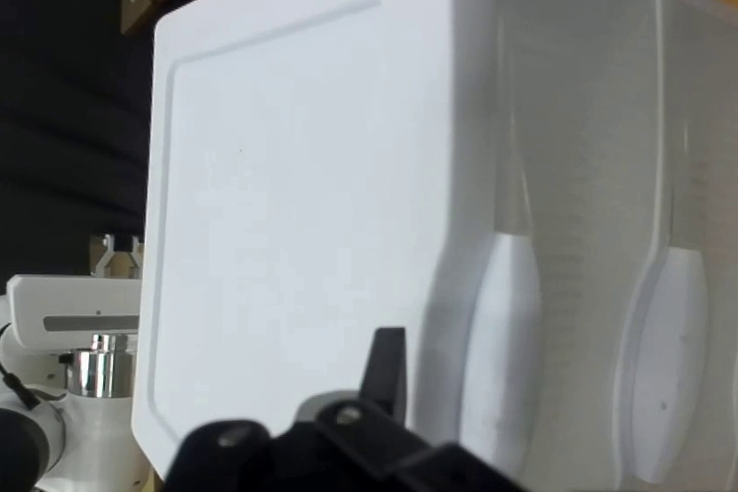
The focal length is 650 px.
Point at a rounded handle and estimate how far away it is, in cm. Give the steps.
Location: (502, 350)
Edge pixels: (468, 351), (539, 358)
Span in the image = √((539 − 468)² + (358 − 351)²) = 71 px
Real span ≈ 2.0 cm
Distance from the camera = focal length × real span ÷ span in the image = 650 × 2.0 ÷ 71 = 18.3 cm
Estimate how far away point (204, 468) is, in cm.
9.9
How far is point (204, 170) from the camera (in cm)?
35.9
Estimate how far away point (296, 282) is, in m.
0.26
